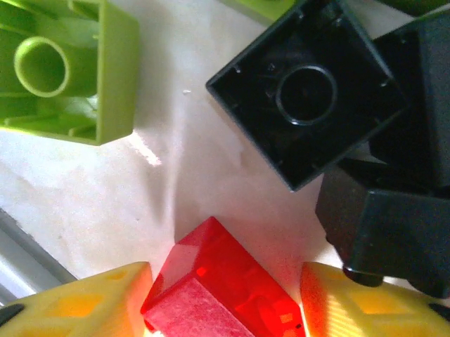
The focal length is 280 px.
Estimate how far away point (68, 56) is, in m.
0.062
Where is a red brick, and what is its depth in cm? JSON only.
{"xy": [211, 288], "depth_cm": 6.5}
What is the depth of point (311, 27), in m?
0.061
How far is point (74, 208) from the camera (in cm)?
9.6
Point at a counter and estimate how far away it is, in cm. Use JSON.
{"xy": [183, 175], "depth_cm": 9.0}
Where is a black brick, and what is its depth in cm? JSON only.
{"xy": [309, 91], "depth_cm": 6.1}
